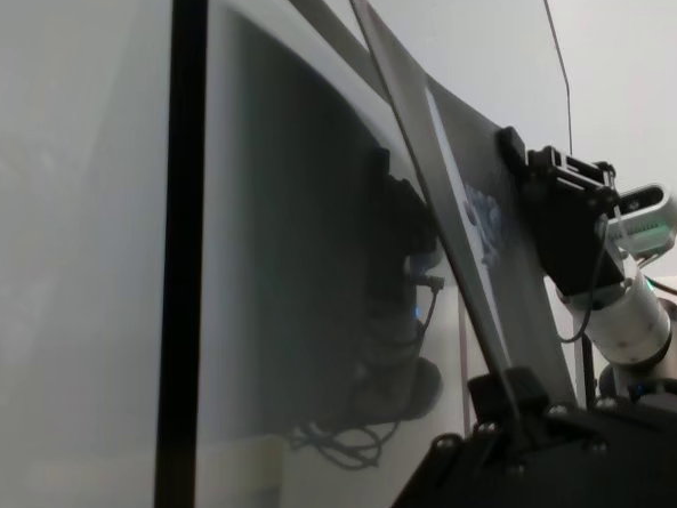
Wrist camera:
<question>Locate a dark bar and estimate the distance from the camera (m).</question>
<answer>(183, 250), 0.188 m</answer>
<question>Which of the two, the point at (622, 59) or the point at (93, 67), is further from the camera?</question>
<answer>point at (622, 59)</answer>
<question>Check whether the distance from the camera to the point at (356, 152) exceeds 0.45 m. Answer yes or no.</question>
<answer>No</answer>
